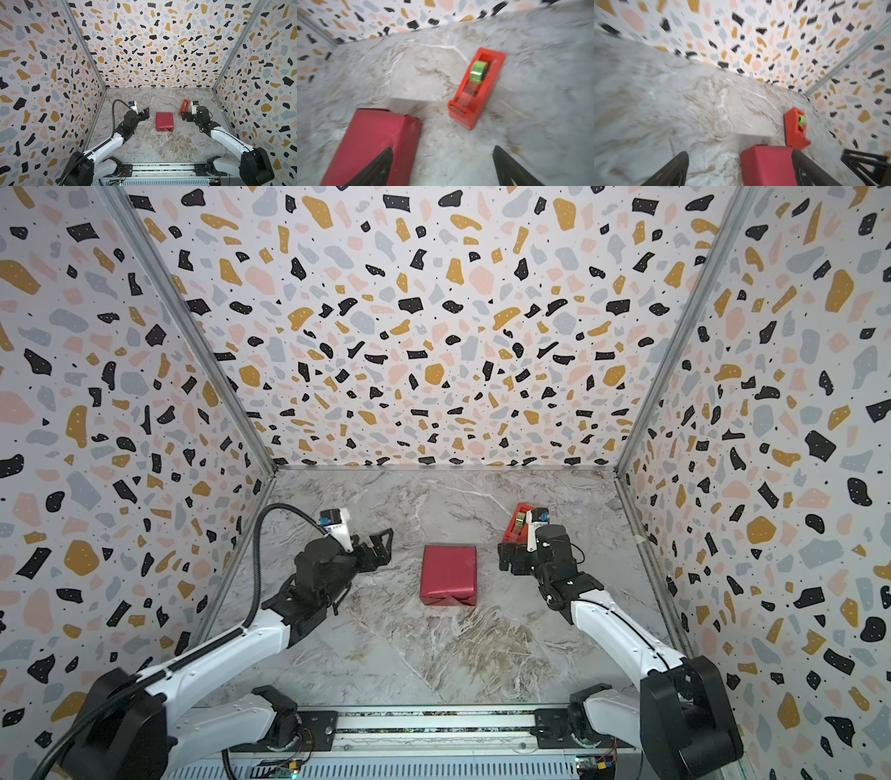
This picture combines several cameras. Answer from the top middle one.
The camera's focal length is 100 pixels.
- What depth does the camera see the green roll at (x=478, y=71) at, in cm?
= 19
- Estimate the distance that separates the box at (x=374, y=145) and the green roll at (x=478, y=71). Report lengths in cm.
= 22
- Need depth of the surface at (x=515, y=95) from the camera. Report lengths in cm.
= 23
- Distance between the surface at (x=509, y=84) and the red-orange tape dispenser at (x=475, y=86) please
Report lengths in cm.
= 11
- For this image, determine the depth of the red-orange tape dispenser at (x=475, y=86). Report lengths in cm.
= 19
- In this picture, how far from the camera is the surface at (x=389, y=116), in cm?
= 20
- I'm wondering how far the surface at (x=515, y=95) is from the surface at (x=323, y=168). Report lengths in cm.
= 51
